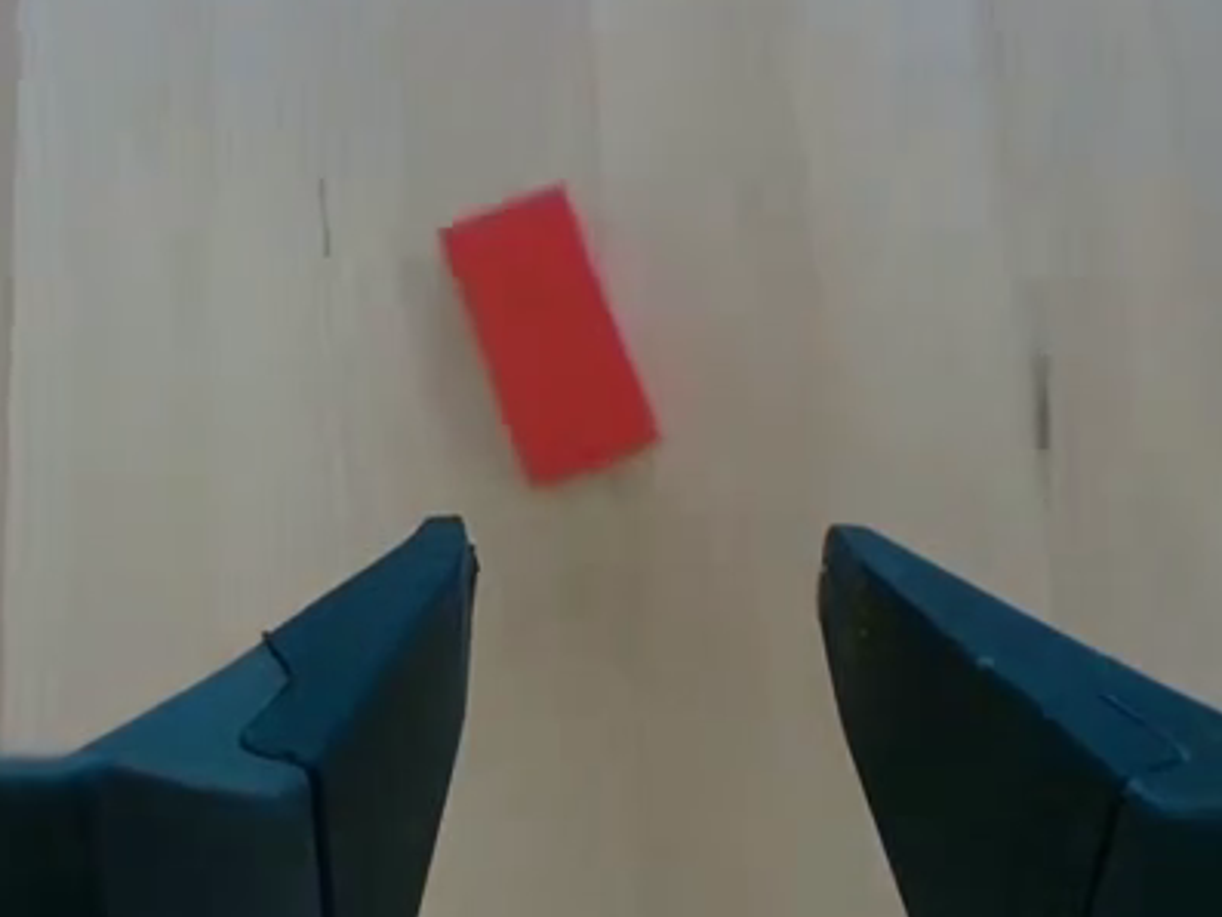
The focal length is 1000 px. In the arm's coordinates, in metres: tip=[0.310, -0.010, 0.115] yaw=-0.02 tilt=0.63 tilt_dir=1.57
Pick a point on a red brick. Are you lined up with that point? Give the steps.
Red brick: pixel (546, 333)
Spot straight below the gripper: (614, 629)
Gap right in the image ≈ -0.014 m
Gap up in the image ≈ 0.065 m
Image right, in the arm's axes = (cos(yaw), sin(yaw)) = (cos(-0.02), sin(-0.02)) = (1.000, -0.020)
Image up, in the arm's axes = (-sin(yaw), cos(yaw)) = (0.020, 1.000)
Move = gap right * image right + gap up * image up = -0.014 * (1.000, -0.020) + 0.065 * (0.020, 1.000) = (-0.013, 0.065) m
Target = tip + move = (0.310, -0.010) + (-0.013, 0.065) = (0.297, 0.055) m
Distance to move = sqrt((-0.013)^2 + 0.065^2) = 0.066 m
Lined up (within 0.02 m)? 0.066 >= 0.02, so no
